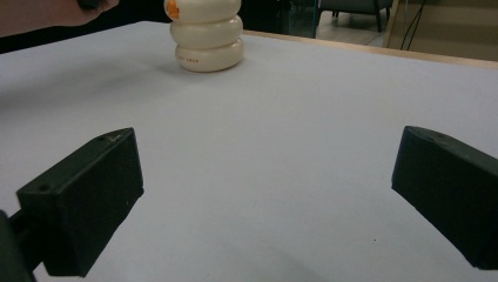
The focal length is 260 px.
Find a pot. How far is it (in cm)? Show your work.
Position in the image: (206, 35)
Endpoints: (172, 35), (240, 35)
Span in the image = 240 − 172 = 68 px
Actual span ≈ 9.2 cm
Distance from the camera = focal length × actual span / span in the image = 260 × 9.2 / 68 = 35.2 cm
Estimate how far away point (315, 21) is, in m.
2.017
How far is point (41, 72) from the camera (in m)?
0.412
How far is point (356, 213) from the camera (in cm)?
15.9
